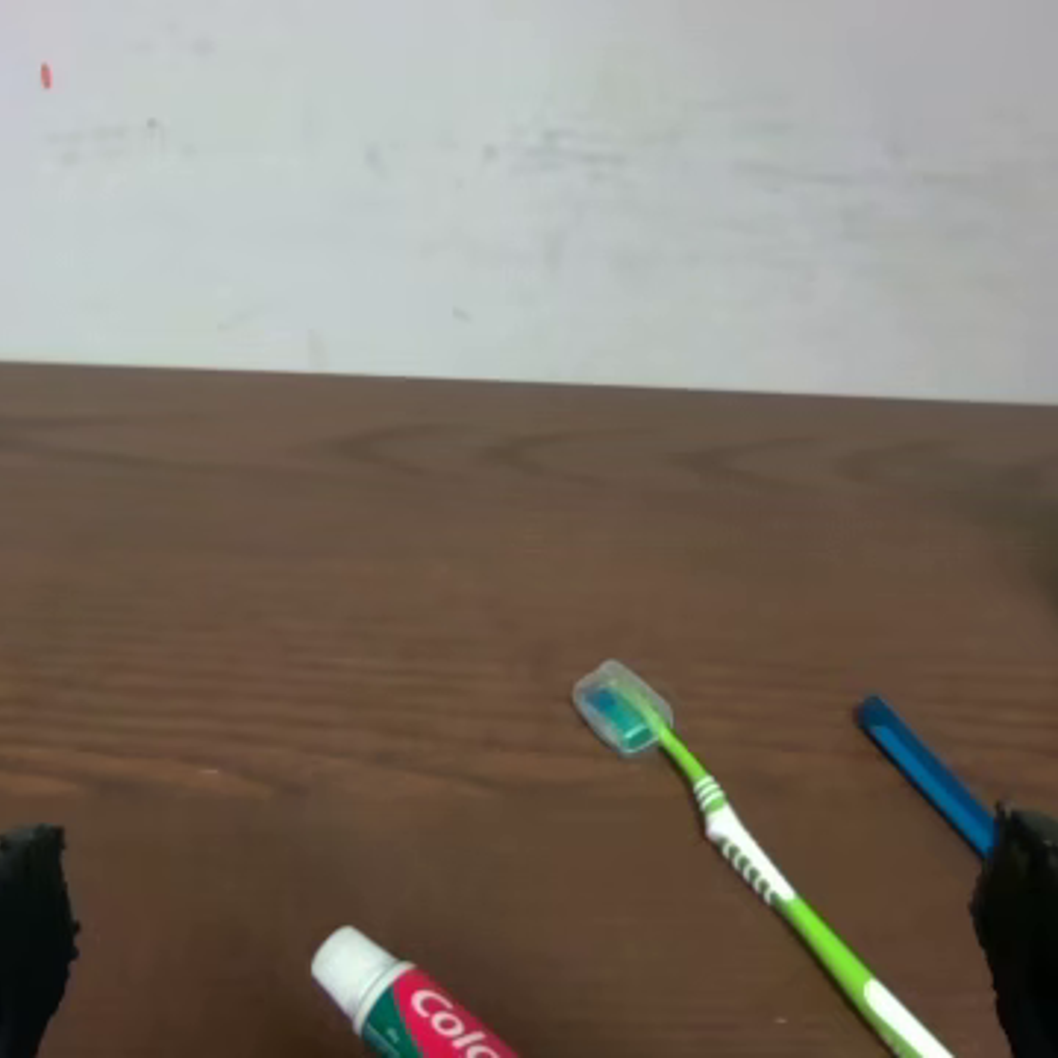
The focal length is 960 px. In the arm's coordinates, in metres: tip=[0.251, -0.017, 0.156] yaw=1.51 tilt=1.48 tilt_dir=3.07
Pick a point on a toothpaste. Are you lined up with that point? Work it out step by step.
Toothpaste: pixel (415, 1009)
Going straight down, the gripper lands: below the picture
Offset right in the picture ~ -0.007 m
Offset up in the picture ~ 0.074 m
Picture right, in the arm's axes = (cos(yaw), sin(yaw)) = (cos(1.51), sin(1.51)) = (0.061, 0.998)
Picture up, in the arm's axes = (-sin(yaw), cos(yaw)) = (-0.998, 0.061)
Move = offset right * picture right + offset up * picture up = -0.007 * (0.061, 0.998) + 0.074 * (-0.998, 0.061) = (-0.074, -0.002) m
New position = tip + move = (0.251, -0.017) + (-0.074, -0.002) = (0.177, -0.019) m
Length of the move = sqrt((-0.074)**2 + (-0.002)**2) = 0.074 m
Lined up (within 0.02 m)? 0.074 >= 0.02, so no
